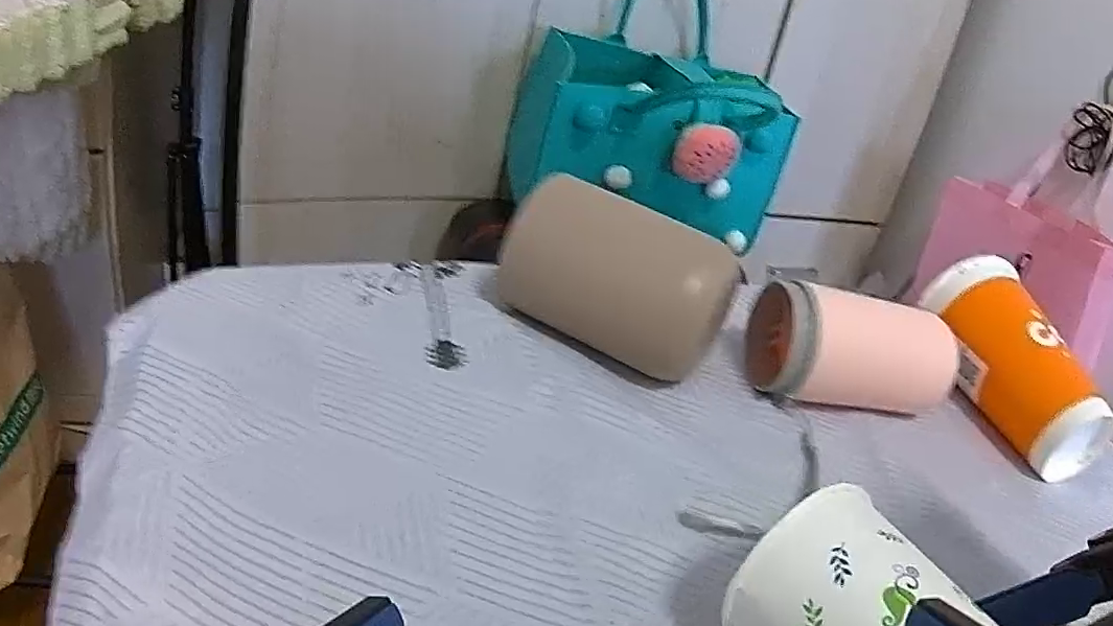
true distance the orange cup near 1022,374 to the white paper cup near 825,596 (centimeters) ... 27.2
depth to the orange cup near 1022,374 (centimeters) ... 42.3
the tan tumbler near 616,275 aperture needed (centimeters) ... 7.2
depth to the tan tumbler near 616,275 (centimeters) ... 35.8
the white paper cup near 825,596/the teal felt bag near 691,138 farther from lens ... teal felt bag
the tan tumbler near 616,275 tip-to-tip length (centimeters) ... 11.1
